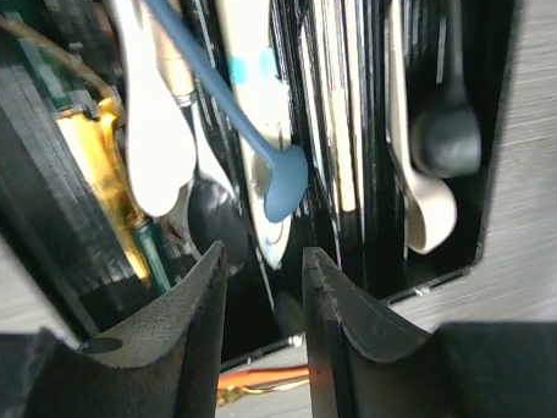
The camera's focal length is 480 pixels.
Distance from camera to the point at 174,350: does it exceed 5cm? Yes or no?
yes
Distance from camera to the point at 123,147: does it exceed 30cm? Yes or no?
no
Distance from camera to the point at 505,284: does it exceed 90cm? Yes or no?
no
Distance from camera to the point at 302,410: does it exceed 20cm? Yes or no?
yes
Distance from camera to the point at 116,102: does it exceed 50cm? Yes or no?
no
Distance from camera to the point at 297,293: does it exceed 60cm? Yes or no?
no
